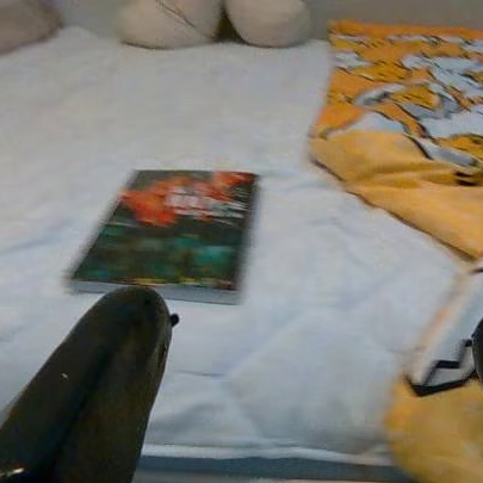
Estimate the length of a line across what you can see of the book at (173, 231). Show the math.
True span ≈ 14.3 cm
Edges: (100, 225), (248, 239)
Apparent span = √((248 − 100)² + (239 − 225)²) = 149 px
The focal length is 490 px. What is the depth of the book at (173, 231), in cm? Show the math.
Distance = focal length × true span ÷ apparent span = 490 × 14.3 ÷ 149 = 47.0 cm
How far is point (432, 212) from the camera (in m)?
0.47
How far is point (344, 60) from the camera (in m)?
1.08
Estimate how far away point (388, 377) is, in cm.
36.2
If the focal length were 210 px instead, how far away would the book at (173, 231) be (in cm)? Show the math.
Distance = focal length × true span ÷ apparent span = 210 × 14.3 ÷ 149 = 20.2 cm
